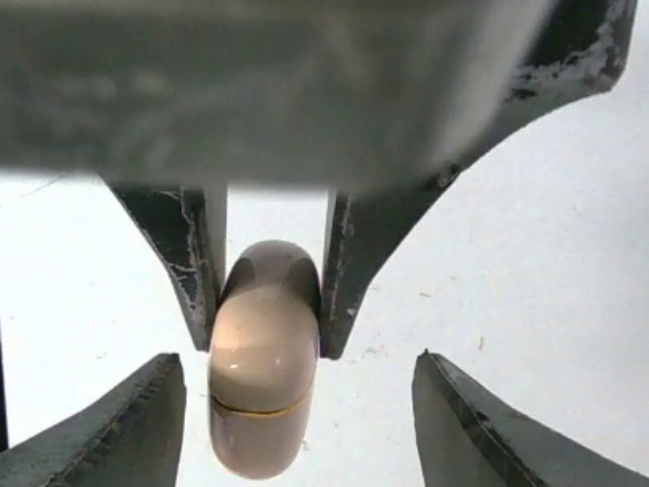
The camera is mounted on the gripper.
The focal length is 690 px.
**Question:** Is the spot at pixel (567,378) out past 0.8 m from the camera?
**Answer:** Nope.

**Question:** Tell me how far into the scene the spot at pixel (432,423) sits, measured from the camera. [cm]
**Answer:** Roughly 12.5 cm.

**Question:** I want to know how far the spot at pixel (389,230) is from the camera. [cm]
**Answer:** Roughly 12.1 cm.

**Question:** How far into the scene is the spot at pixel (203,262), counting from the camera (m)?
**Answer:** Roughly 0.134 m.

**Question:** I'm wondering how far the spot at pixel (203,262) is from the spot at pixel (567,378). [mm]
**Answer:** Roughly 267 mm.

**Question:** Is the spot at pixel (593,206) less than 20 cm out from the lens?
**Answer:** Nope.

